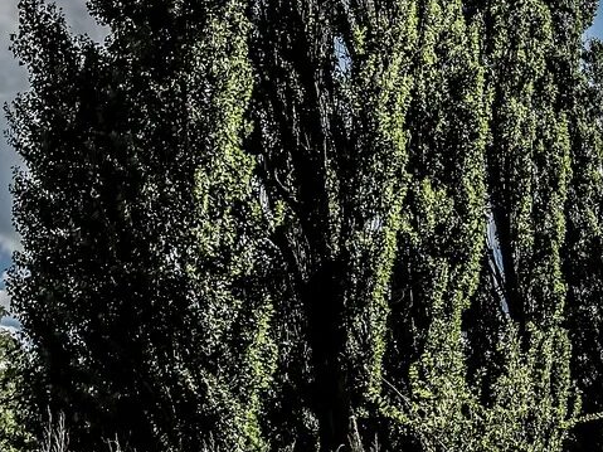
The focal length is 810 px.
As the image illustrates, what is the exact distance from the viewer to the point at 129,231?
423 inches

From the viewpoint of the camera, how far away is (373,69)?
11.6 meters

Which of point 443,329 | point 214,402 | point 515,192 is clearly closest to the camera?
point 214,402

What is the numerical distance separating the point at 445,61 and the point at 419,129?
139 centimetres

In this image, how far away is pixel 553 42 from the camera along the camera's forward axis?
16.1m

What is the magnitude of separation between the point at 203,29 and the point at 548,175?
7731mm

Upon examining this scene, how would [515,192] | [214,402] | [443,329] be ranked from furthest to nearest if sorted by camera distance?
[515,192], [443,329], [214,402]

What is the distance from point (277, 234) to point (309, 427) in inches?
103

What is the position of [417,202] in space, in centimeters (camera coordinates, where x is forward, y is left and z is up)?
(1184, -170, 36)

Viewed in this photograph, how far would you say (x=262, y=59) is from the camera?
11.7 m

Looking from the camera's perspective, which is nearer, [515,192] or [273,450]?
[273,450]

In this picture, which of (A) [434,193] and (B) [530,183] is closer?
(A) [434,193]

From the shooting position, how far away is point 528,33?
15.4 metres

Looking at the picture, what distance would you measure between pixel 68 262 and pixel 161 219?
7.03 ft

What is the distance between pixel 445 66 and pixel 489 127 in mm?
1841

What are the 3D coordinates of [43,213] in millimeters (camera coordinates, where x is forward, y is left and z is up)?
(11813, 3756, 196)

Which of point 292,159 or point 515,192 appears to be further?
point 515,192

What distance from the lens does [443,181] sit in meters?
12.3

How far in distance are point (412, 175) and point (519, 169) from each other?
3.45 m

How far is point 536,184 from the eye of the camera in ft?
49.4

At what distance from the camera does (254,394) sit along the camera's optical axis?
396 inches

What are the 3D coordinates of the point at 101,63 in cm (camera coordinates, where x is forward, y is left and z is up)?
(1187, 295, 241)

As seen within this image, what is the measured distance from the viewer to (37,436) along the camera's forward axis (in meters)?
12.0
